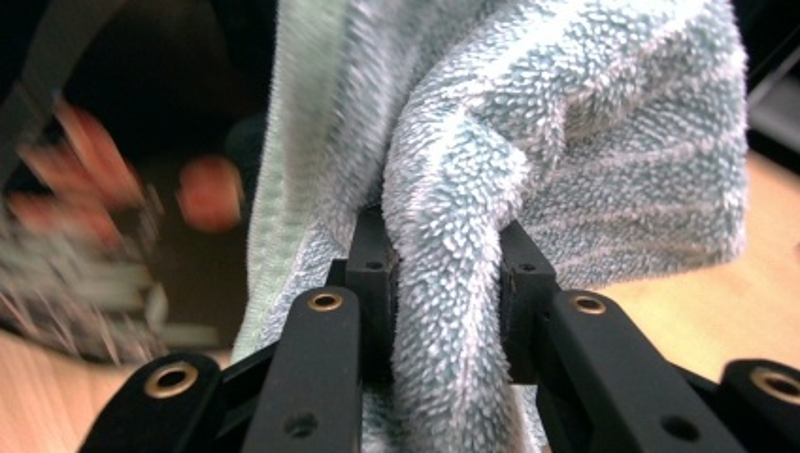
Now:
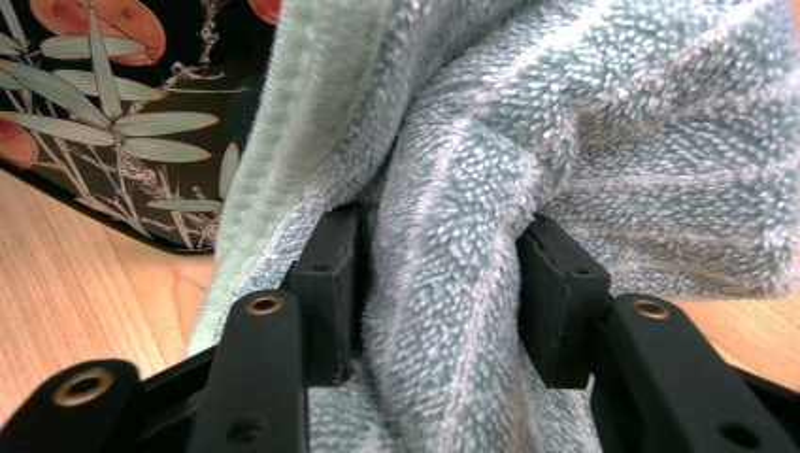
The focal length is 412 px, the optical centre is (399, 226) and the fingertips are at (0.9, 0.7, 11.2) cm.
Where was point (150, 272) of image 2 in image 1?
[75, 386]
